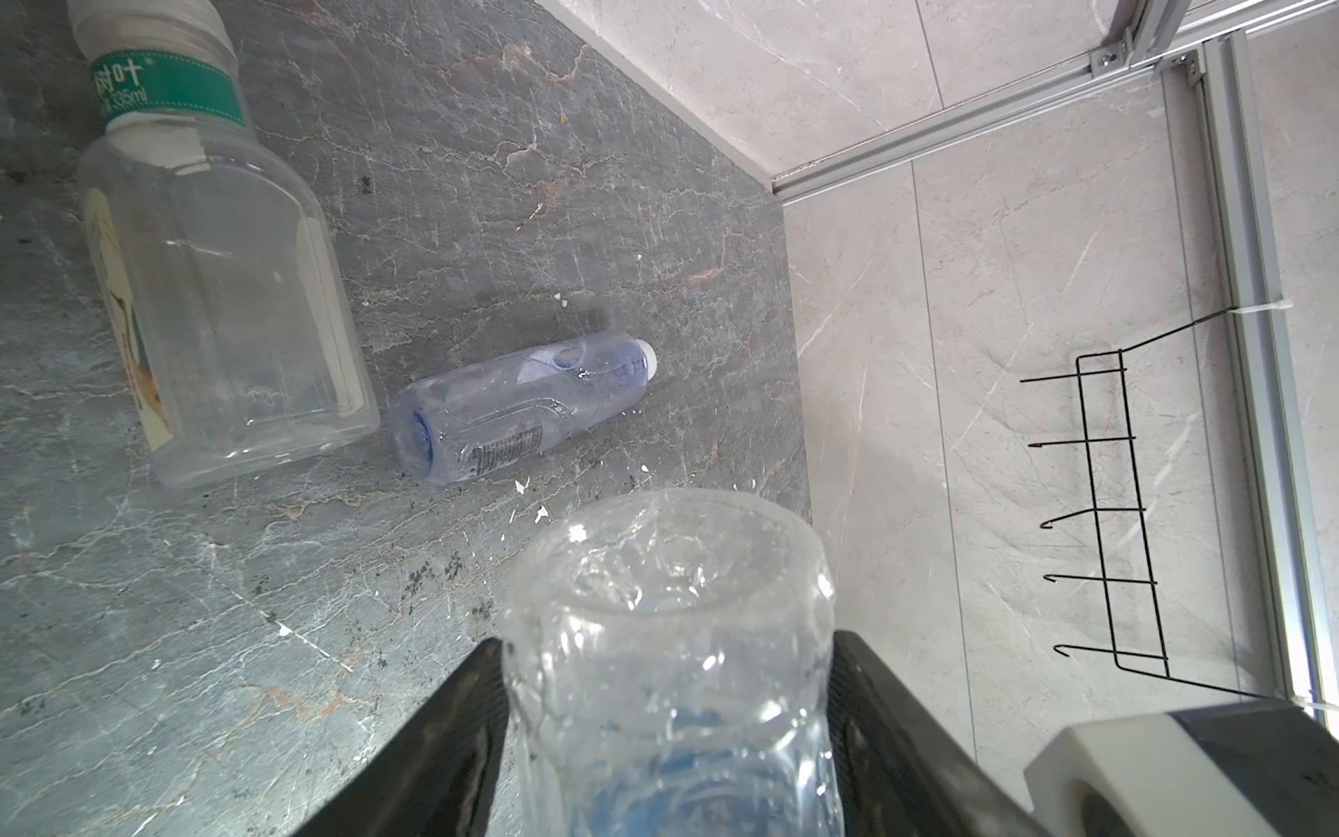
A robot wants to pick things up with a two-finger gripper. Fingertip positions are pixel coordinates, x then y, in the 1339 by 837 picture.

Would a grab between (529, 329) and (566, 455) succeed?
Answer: Yes

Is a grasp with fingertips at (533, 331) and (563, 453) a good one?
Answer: Yes

